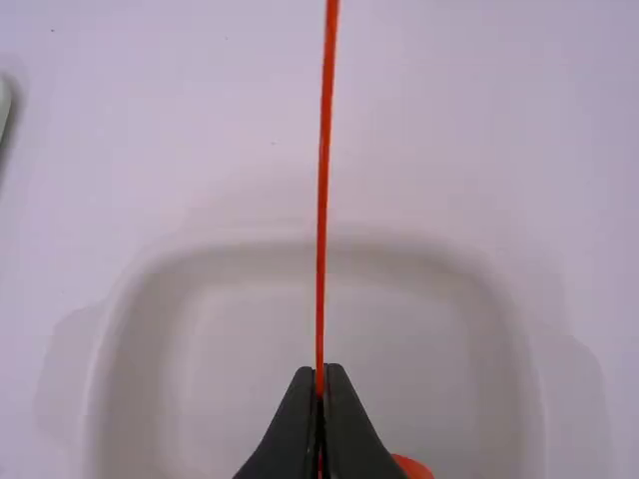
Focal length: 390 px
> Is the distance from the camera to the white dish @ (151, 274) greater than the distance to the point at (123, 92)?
no
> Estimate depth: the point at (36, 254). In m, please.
0.238
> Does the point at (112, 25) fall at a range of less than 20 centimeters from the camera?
no
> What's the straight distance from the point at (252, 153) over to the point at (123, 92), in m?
0.109
